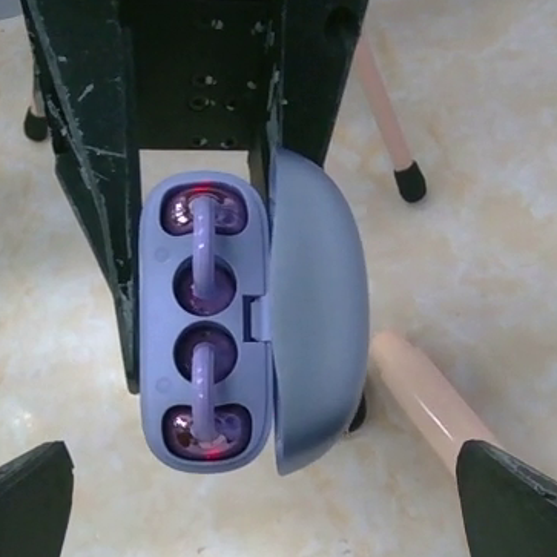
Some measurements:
the case aperture needed: 46 mm
the case z-depth: 124 mm
